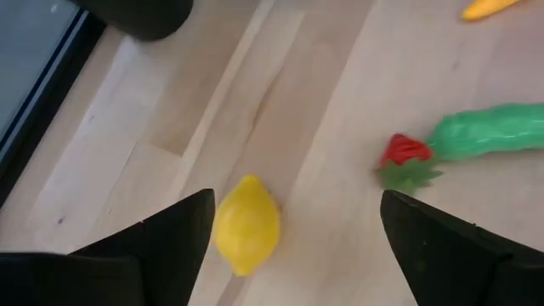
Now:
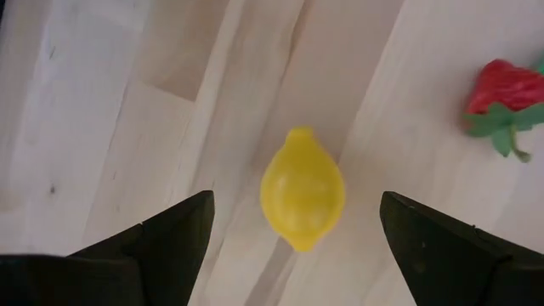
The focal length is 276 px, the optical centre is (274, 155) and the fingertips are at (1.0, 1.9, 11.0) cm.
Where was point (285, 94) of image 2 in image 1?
[247, 154]
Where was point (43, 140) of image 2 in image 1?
[66, 182]
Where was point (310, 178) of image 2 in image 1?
[250, 211]
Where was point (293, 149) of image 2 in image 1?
[244, 188]
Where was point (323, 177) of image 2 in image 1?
[260, 212]
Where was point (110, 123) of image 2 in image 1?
[117, 170]
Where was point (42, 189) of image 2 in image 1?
[52, 220]
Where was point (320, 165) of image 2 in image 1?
[259, 203]
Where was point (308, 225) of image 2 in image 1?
[246, 253]
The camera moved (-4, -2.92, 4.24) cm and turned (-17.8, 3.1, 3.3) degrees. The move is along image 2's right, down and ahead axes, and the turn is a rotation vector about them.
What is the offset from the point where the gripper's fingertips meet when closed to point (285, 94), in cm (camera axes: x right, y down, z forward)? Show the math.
Match in image 1: (247, 154)
Lens distortion: small
Without the rotation = (247, 154) rotated by (17.8, -3.1, -3.3) degrees = (227, 67)
Shift in x = 227 - 285 = -58 px
Pixels from centre = 227 - 274 = -47 px
Depth = (focal length · move right - pixels from centre · move ahead) / shift = (276 · (-4) - (-47) · 4.24) / (-58) = (-1104 - (-199.28)) / (-58) = -904.72 / (-58) = 15.6 cm
Right of the camera = (x - centre x) · depth / focal length = (285 - 274) · 15.6 / 276 = 0.6 cm
Down from the camera = (y - centre y) · depth / focal length = (94 - 155) · 15.6 / 276 = -3.4 cm
From the fingertips = (right, down, depth) - fingertips = (0.6, -3.4, 15.6) - (1.0, 1.9, 11.0) = (-0.4, -5.3, 4.6) cm
Would the fingertips close on that exact spot? no
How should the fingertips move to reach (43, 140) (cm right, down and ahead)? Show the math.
Match in image 1: (66, 182)
Lens distortion: small
Without the rotation = (66, 182) rotated by (17.8, -3.1, -3.3) degrees = (38, 108)
Shift in y = 108 - 140 = -32 px
Pixels from centre = 108 - 155 = -47 px
Depth = (focal length · move down - pixels from centre · move ahead) / shift = (276 · (-2.92) - (-47) · 4.24) / (-32) = (-805.92 - (-199.28)) / (-32) = -606.64 / (-32) = 19.0 cm
Right of the camera ≈ -16.1 cm
Down from the camera ≈ -1.1 cm
From the fingertips = (right, down, depth) - fingertips = (-16.1, -1.1, 19.0) - (1.0, 1.9, 11.0) = (-17.1, -3.0, 8.0) cm
Would the fingertips close on that exact spot? no
